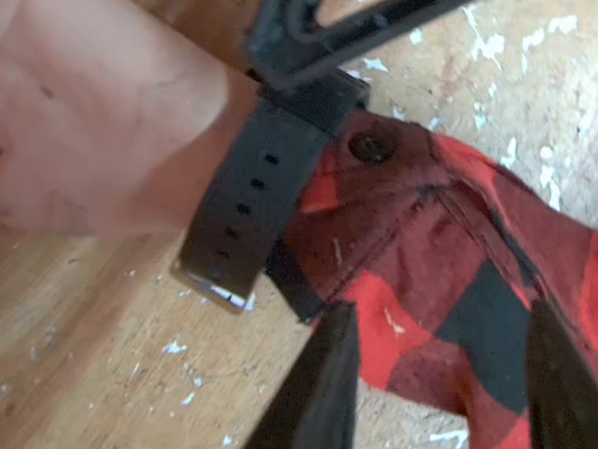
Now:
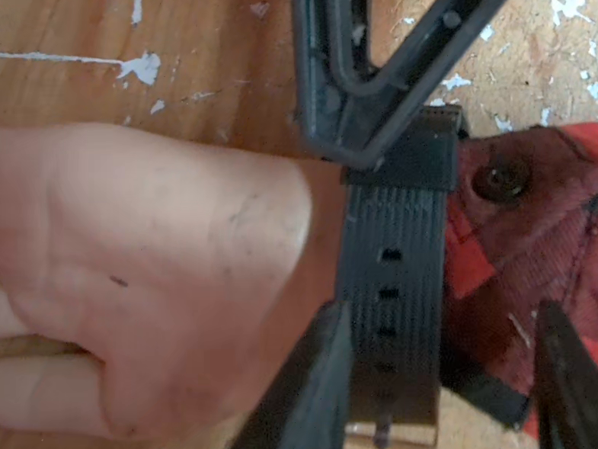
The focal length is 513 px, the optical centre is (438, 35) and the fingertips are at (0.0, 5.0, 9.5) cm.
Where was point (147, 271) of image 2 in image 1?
[75, 93]
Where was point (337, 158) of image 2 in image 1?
[262, 75]
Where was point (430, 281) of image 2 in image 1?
[290, 189]
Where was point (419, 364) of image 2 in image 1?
[257, 242]
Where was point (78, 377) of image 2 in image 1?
out of view
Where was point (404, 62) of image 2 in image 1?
[337, 32]
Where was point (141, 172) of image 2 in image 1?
[102, 17]
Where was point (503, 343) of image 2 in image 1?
[322, 258]
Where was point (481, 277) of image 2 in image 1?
[326, 205]
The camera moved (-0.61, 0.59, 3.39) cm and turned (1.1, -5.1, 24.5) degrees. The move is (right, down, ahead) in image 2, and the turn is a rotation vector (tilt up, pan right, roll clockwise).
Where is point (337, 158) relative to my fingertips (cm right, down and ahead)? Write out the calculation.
Match in image 1: (262, 75)
Lens distortion: small, but non-square pixels can throw off triangulation
Estimated depth ≈ 10.0 cm
Right of the camera ≈ -2.0 cm
Down from the camera ≈ 2.2 cm
Offset = (right, down, depth) − fingertips = (-2.0, 2.2, 10.0) − (0.0, 5.0, 9.5) = (-2.0, -2.8, 0.5) cm
Between the fingers? no
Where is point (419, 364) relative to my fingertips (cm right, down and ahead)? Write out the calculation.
Match in image 1: (257, 242)
Lens distortion: small, but non-square pixels can throw off triangulation
Estimated depth ≈ 10.2 cm
Right of the camera ≈ -0.4 cm
Down from the camera ≈ 6.1 cm
Offset = (right, down, depth) − fingertips = (-0.4, 6.1, 10.2) − (0.0, 5.0, 9.5) = (-0.4, 1.1, 0.7) cm
Between the fingers? maybe
